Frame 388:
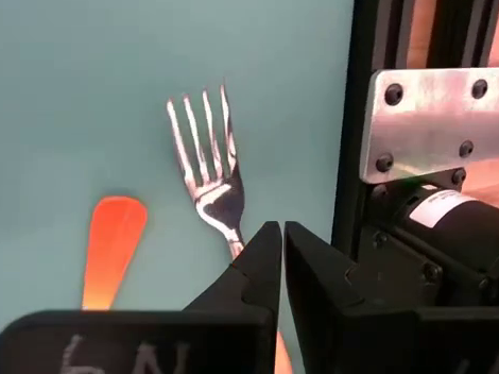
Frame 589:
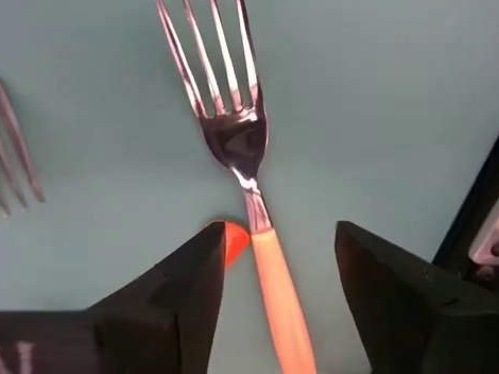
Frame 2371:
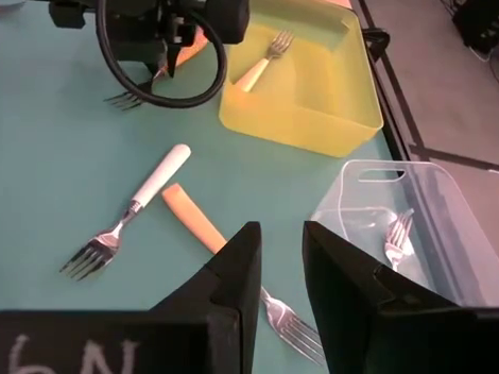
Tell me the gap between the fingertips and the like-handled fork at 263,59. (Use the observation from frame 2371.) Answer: 16.1 inches
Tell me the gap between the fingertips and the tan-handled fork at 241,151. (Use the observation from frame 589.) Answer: 1.4 inches
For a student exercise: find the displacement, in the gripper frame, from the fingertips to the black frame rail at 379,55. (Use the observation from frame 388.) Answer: right 1.7 inches, up 2.1 inches and forward 2.4 inches
